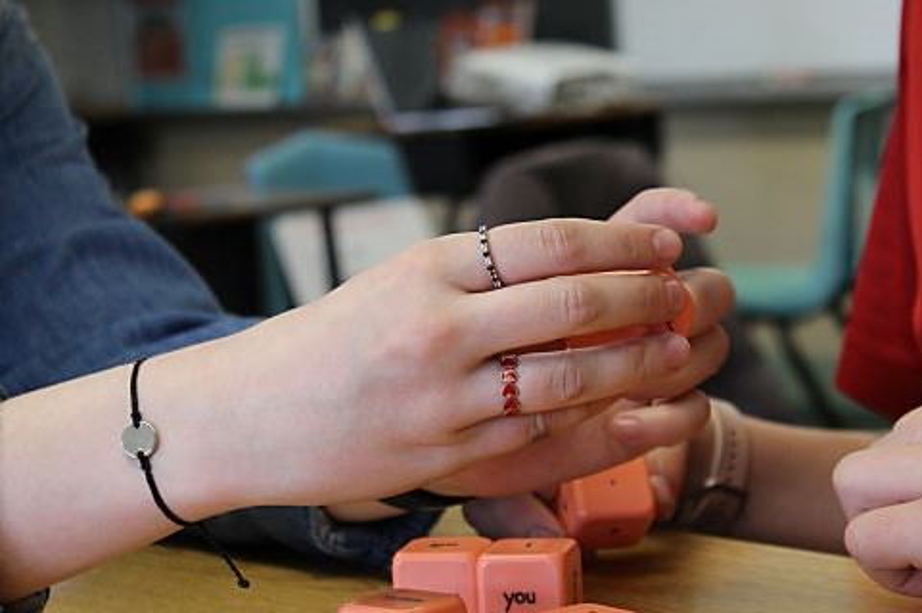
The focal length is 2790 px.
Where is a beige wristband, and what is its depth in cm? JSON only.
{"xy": [717, 474], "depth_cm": 112.9}
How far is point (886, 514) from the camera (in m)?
0.928
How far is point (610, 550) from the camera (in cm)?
109.2
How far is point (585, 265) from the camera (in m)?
0.917
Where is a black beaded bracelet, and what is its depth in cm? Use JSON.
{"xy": [144, 451], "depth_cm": 92.8}
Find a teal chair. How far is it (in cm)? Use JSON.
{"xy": [836, 244], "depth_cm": 348.0}
